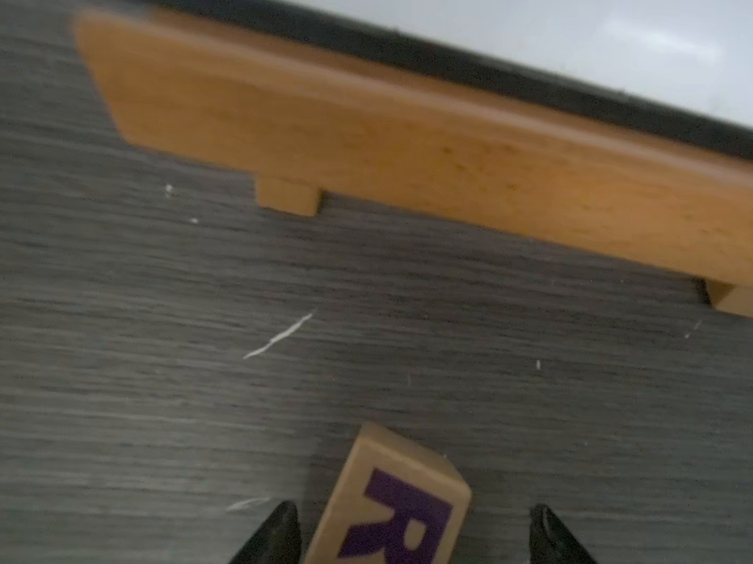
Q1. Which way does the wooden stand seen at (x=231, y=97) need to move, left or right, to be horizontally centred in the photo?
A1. right

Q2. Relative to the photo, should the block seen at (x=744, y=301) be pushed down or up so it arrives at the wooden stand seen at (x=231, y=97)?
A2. up

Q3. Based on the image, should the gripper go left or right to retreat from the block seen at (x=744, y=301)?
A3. left

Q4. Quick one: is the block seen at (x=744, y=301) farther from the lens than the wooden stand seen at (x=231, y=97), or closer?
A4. farther

